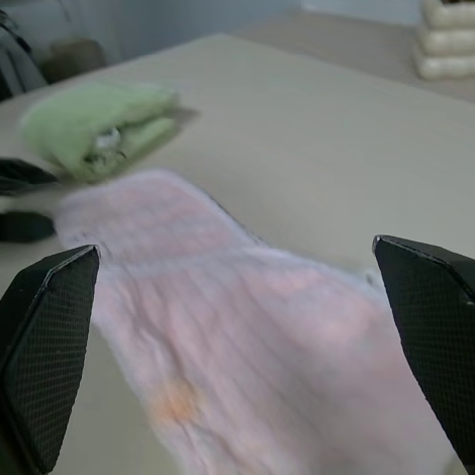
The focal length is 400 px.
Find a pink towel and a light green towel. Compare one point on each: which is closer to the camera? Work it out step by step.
Pink towel: at (261, 358), depth ~ 22.2 cm
Light green towel: at (95, 126), depth ~ 38.8 cm
Comparison: 22.2 < 38.8
Closer: pink towel
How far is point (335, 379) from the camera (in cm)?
20.3
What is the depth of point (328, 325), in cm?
22.8
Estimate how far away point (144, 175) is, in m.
0.404
